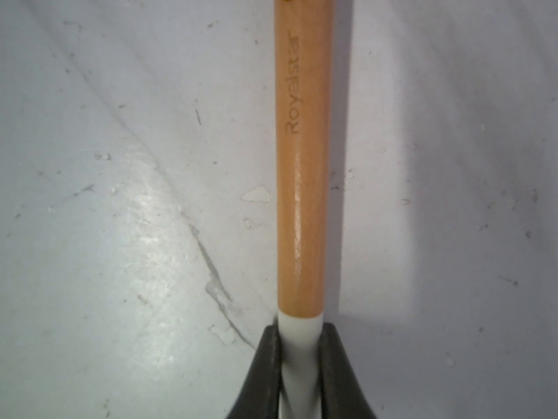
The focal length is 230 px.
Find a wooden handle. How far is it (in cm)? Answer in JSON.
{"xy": [302, 18], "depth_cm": 7.3}
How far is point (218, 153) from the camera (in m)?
0.093
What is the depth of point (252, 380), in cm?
6.4
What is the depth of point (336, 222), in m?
0.097
